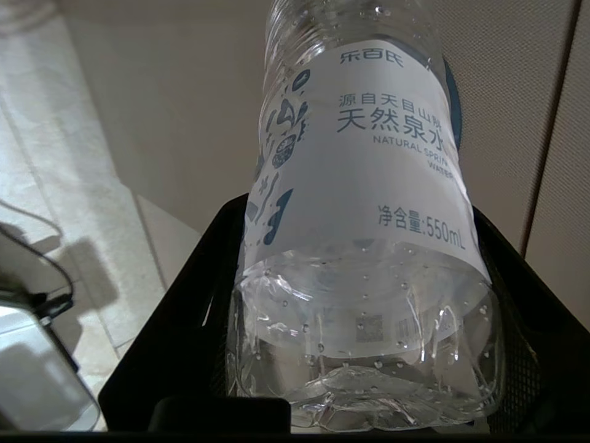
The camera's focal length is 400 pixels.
- the spot at (501,145) or the spot at (559,45) farther away: spot at (501,145)
- the spot at (584,288) depth estimate (centimetres): 18
- the spot at (113,180) distance from lens (centimetres): 76
